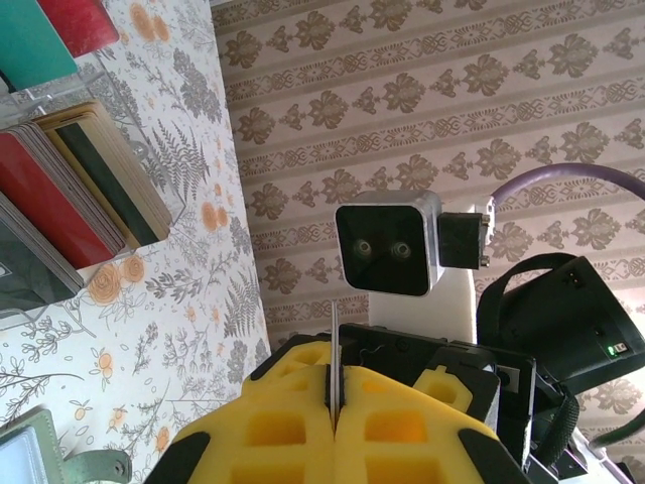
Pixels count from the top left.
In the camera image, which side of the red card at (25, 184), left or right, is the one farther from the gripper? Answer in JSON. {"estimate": "left"}
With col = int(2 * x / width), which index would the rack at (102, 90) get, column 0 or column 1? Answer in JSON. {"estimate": "column 0"}
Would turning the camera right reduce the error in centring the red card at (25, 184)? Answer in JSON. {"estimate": "no"}
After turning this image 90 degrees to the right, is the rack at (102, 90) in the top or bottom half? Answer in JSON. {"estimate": "top"}
